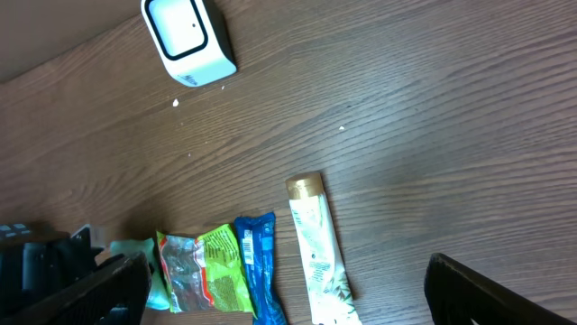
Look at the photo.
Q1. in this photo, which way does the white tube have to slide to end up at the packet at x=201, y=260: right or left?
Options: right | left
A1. left

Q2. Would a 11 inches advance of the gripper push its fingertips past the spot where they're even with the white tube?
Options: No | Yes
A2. Yes

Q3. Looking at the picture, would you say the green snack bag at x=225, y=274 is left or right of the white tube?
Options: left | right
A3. left

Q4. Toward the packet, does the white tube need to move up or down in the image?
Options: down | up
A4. up

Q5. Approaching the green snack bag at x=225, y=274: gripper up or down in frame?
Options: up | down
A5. down

